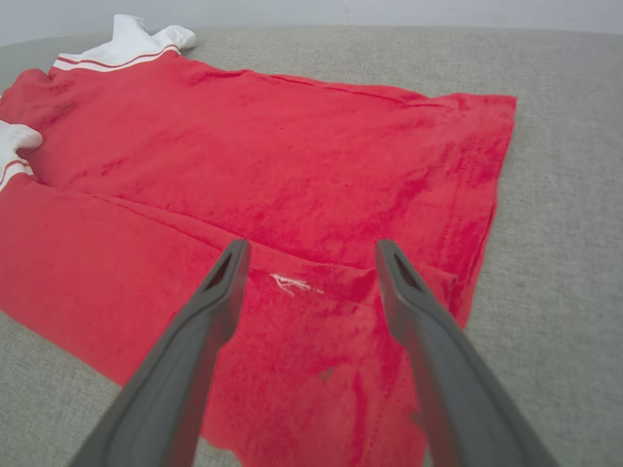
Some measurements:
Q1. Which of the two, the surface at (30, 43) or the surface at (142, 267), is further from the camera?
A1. That would be the surface at (30, 43).

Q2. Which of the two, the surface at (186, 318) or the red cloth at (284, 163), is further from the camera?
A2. That would be the red cloth at (284, 163).

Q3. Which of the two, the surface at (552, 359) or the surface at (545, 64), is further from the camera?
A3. That would be the surface at (545, 64).

